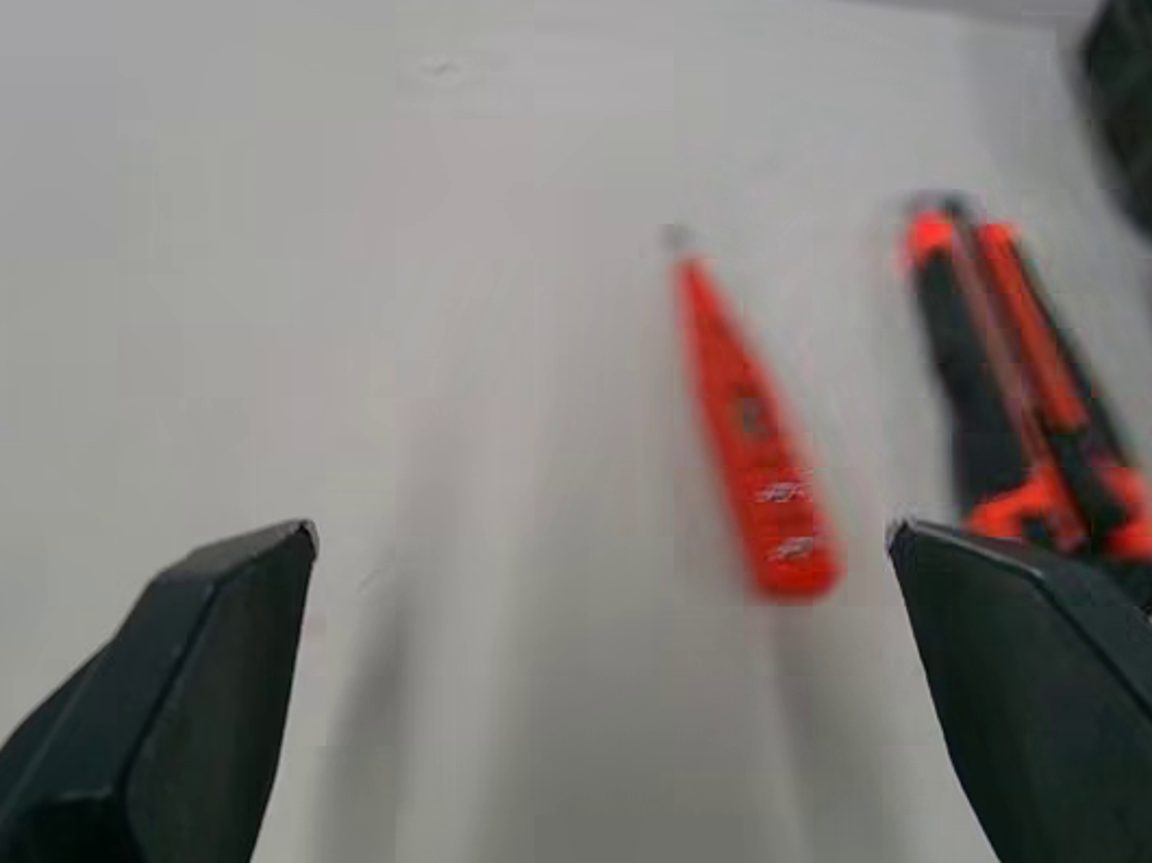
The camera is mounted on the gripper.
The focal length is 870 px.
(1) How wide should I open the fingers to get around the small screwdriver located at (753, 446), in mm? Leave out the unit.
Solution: 18
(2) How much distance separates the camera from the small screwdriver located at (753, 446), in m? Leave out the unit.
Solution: 0.188
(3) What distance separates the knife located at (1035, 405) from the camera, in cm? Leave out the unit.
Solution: 19.7
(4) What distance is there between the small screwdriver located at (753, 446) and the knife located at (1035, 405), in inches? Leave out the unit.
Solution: 2.7
